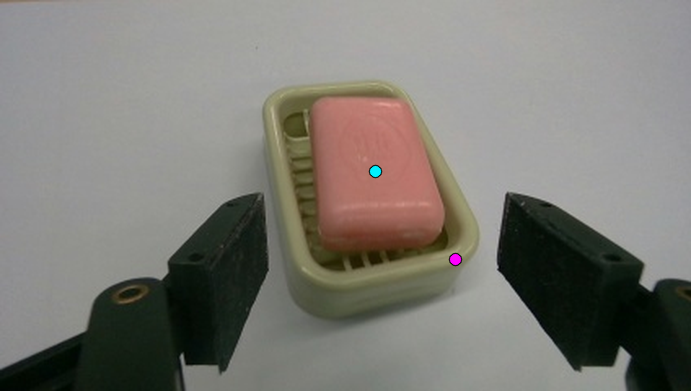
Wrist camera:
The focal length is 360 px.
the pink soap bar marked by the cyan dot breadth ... 51 millimetres
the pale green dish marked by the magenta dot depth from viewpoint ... 147 millimetres
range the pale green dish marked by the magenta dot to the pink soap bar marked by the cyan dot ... 50 millimetres
